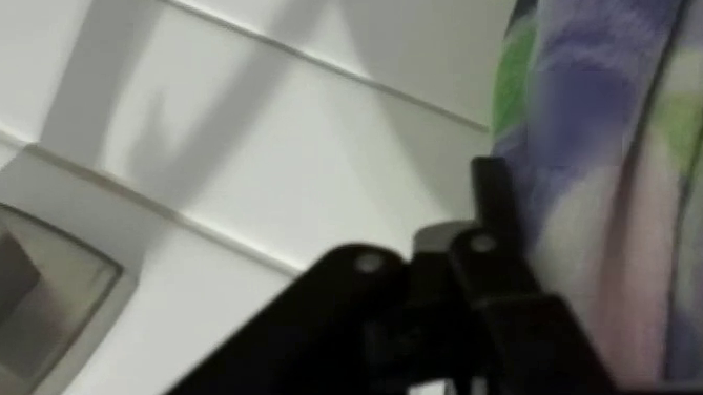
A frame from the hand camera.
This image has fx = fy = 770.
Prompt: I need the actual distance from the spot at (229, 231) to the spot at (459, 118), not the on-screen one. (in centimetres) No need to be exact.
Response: ~9 centimetres

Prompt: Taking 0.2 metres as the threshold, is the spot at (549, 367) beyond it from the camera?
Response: No

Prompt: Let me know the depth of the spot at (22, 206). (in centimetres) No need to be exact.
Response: ~25 centimetres

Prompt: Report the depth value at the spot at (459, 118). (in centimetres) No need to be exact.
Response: ~26 centimetres

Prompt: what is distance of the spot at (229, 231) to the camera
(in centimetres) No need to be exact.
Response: ~24 centimetres

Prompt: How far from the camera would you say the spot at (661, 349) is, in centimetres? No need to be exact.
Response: ~13 centimetres

